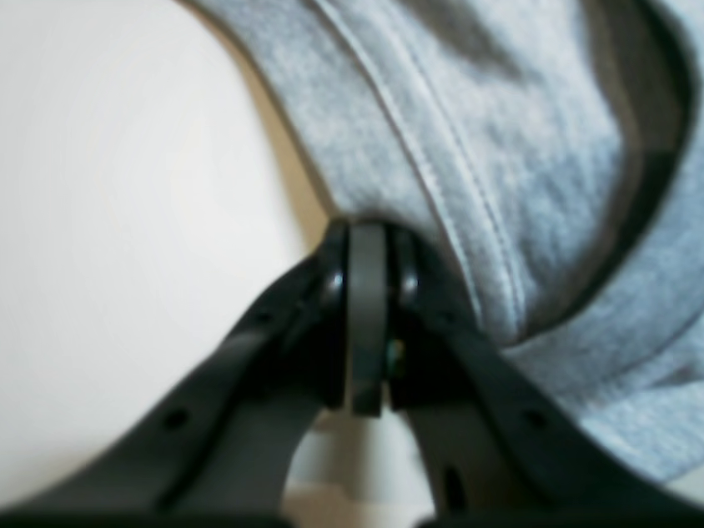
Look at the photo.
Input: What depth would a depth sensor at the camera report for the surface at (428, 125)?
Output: roughly 4.0 inches
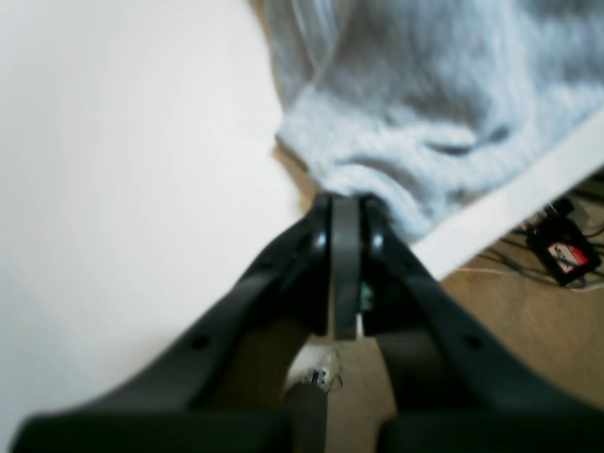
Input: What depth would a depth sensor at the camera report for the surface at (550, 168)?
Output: roughly 4.0 inches
